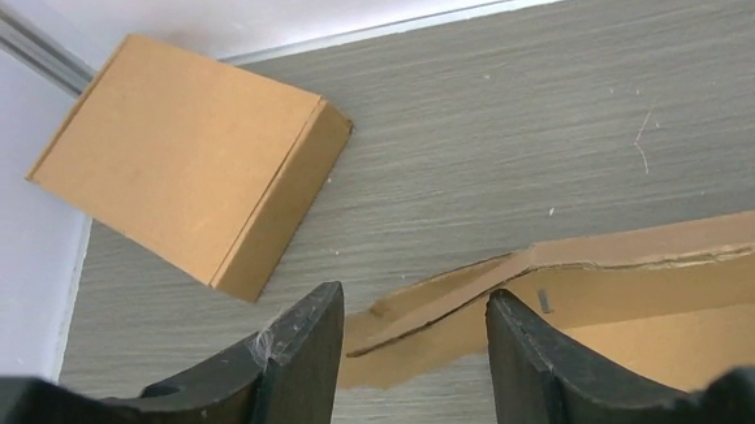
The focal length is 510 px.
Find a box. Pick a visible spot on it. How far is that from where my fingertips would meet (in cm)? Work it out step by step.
Where the fingertips would meet: at (409, 290), depth ≈ 14.9 cm
Box: at (198, 155), depth ≈ 44.5 cm
Forward = object depth - fingertip depth = 44.5 - 14.9 = 29.6 cm
Right of the fingertips ≈ -19.0 cm
Down from the fingertips ≈ -8.5 cm
Total distance = √(forward² + right² + down²) = √(29.6² + (-19.0)² + (-8.5)²) = 36.2 cm
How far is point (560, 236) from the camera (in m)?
0.40
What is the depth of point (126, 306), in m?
0.48
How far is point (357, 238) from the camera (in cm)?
44.7
